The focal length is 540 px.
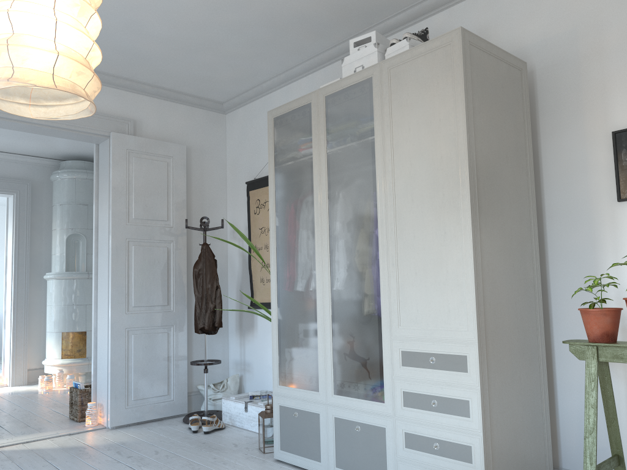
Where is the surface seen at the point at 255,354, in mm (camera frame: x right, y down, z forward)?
(-503, 949, 4723)

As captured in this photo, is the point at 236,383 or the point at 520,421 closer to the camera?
the point at 520,421

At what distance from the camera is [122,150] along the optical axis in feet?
14.5

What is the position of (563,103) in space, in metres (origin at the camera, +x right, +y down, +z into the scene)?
(1.30, -0.73, 2.82)

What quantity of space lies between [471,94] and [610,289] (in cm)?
116

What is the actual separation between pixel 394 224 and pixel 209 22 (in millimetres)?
1998

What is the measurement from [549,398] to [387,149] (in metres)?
1.53

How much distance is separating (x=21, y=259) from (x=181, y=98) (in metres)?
3.34

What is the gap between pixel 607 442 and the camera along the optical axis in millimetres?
2598

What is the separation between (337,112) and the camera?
19.6 feet

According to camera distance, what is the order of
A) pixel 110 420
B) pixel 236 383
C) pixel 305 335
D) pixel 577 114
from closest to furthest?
pixel 577 114 < pixel 110 420 < pixel 236 383 < pixel 305 335

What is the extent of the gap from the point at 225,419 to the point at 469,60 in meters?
3.19

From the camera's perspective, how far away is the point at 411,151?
2.61 m

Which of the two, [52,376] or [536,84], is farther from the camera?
[52,376]

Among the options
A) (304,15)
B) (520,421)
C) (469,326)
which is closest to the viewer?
(469,326)

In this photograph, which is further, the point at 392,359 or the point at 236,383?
the point at 236,383

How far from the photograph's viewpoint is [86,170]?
6.72 meters

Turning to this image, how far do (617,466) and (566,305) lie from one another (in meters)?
0.80

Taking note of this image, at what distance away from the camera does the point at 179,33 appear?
3.75 metres

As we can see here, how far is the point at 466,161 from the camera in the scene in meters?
2.38

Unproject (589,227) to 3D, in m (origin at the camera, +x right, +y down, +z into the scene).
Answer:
(1.37, -0.09, 2.70)

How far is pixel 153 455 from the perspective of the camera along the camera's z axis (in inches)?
136

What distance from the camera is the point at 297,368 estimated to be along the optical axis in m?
5.56
